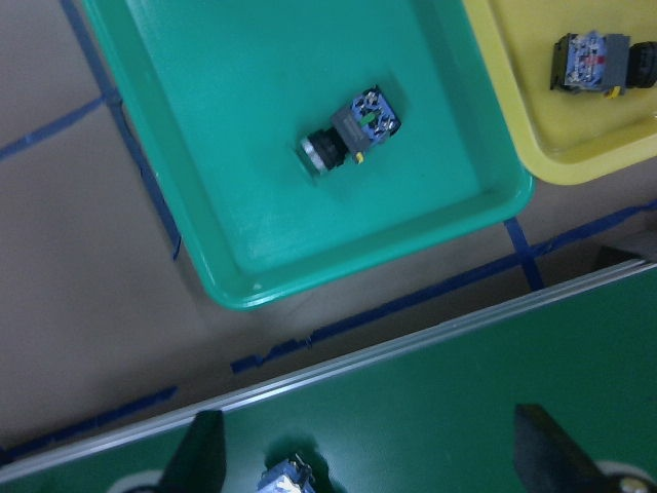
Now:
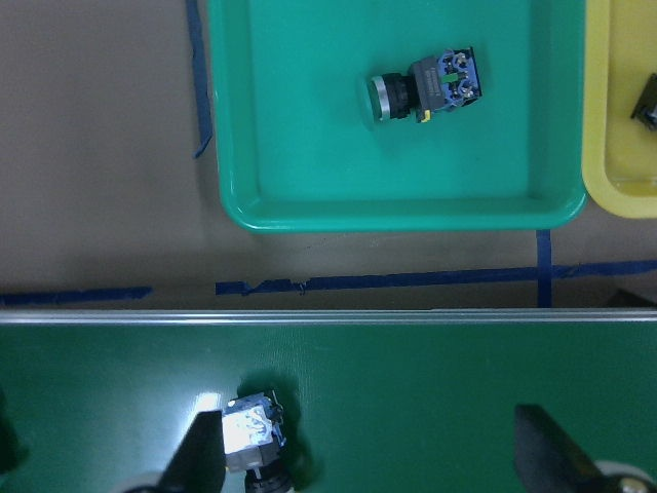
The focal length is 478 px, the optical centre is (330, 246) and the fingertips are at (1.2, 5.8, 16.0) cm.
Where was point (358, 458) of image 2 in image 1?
[394, 490]
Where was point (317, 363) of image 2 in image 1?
[327, 416]
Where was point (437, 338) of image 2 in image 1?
[434, 357]
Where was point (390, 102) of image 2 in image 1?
[322, 158]
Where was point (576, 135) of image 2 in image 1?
[502, 125]
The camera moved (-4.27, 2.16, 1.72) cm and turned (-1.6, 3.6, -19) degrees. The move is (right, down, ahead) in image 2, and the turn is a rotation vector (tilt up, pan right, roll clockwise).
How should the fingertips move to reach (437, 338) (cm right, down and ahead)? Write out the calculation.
Match in image 1: (434, 357)
Lens distortion: small
With the camera's turn undone = (434, 357) rotated by (1.6, -3.6, 19) degrees = (364, 365)
Shift in x = 364 - 437 = -73 px
Pixels from centre = 364 - 330 = 34 px
Depth = (focal length * move right - pixels from centre * move ahead) / shift = (478 * (-4.27) - 34 * 1.72) / (-73) = (-2041.06 - 58.48) / (-73) = -2099.54 / (-73) = 28.8 cm
Right of the camera = (x - centre x) * depth / focal length = (437 - 330) * 28.8 / 478 = 6.4 cm
Down from the camera = (y - centre y) * depth / focal length = (338 - 246) * 28.8 / 478 = 5.5 cm
From the fingertips = (right, down, depth) - fingertips = (6.4, 5.5, 28.8) - (1.2, 5.8, 16.0) = (5.2, -0.3, 12.8) cm
Is that point where the fingertips would close? no
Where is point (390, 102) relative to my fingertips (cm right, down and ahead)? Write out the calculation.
Match in image 1: (322, 158)
Lens distortion: small
With the camera's turn undone = (322, 158) rotated by (1.6, -3.6, 19) degrees = (324, 142)
Shift in x = 324 - 390 = -66 px
Pixels from centre = 324 - 330 = -6 px
Depth = (focal length * move right - pixels from centre * move ahead) / shift = (478 * (-4.27) - (-6) * 1.72) / (-66) = (-2041.06 - (-10.32)) / (-66) = -2030.74 / (-66) = 30.8 cm
Right of the camera = (x - centre x) * depth / focal length = (390 - 330) * 30.8 / 478 = 3.9 cm
Down from the camera = (y - centre y) * depth / focal length = (102 - 246) * 30.8 / 478 = -9.3 cm
From the fingertips = (right, down, depth) - fingertips = (3.9, -9.3, 30.8) - (1.2, 5.8, 16.0) = (2.7, -15.1, 14.8) cm
Is that point where the fingertips would close? no
